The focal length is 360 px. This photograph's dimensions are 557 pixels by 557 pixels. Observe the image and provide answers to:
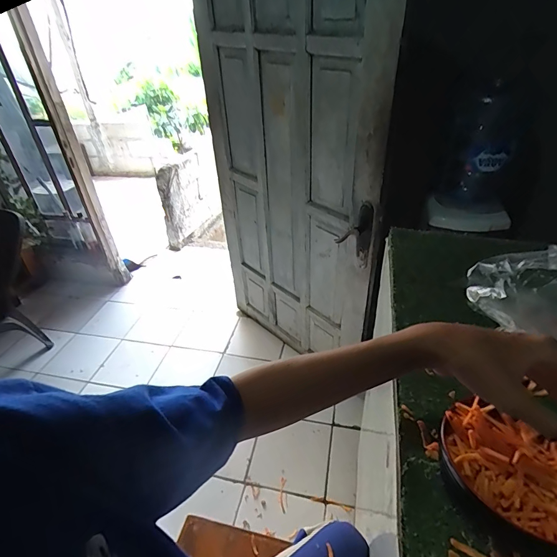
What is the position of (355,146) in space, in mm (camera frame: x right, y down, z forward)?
(229, -393, 1063)

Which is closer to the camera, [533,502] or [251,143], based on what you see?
[533,502]

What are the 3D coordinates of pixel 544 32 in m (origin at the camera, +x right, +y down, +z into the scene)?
(0.743, -0.687, 0.997)

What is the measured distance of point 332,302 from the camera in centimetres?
152.7

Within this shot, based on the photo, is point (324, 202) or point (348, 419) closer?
point (324, 202)

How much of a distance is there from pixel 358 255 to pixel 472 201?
1.686 feet

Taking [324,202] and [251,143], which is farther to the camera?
[251,143]

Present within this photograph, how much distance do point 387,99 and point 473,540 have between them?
35.81 inches

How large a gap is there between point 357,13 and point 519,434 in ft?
3.137

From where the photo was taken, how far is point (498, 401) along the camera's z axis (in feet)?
0.854

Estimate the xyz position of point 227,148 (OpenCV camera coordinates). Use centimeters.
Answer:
(-22.3, -57.0, 156.6)

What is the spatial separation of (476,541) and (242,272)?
1772 mm

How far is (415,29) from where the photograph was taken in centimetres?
83.6

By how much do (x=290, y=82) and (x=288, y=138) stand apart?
187mm

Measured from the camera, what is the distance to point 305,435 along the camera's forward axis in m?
1.565

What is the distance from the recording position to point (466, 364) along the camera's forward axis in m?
0.279

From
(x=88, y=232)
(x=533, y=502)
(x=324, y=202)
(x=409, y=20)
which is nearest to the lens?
(x=533, y=502)

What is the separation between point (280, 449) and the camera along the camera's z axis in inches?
61.25

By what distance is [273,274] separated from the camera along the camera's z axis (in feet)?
5.783

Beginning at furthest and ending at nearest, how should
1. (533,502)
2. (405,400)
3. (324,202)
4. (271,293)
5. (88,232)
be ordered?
(88,232), (271,293), (324,202), (405,400), (533,502)

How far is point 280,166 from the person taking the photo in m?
1.380

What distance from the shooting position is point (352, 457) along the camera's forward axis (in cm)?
140.8

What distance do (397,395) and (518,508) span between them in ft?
0.536
